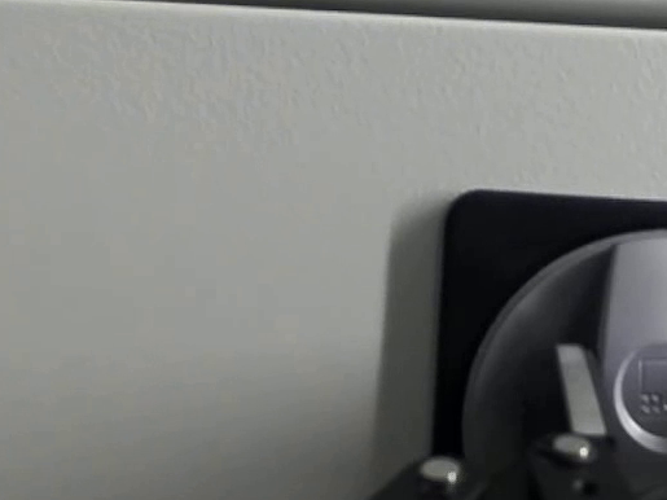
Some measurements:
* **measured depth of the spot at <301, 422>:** 17 cm
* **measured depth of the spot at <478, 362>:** 16 cm
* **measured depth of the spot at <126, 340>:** 18 cm
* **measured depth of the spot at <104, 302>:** 18 cm
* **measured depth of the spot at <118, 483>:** 18 cm
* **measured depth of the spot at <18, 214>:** 18 cm
